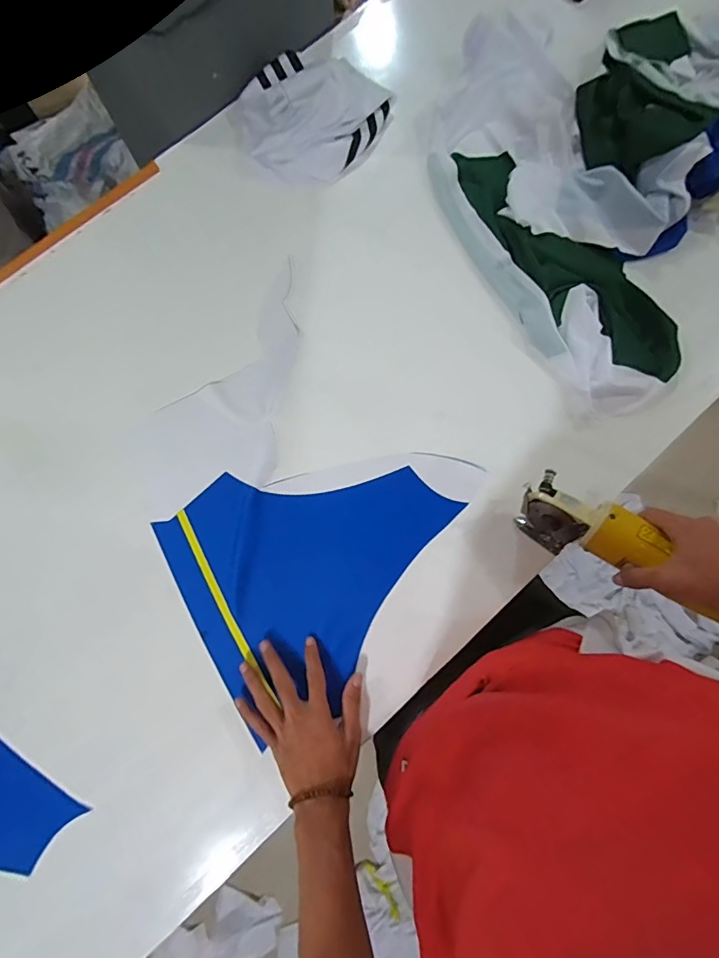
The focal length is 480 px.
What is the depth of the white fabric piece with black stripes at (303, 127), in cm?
68.2
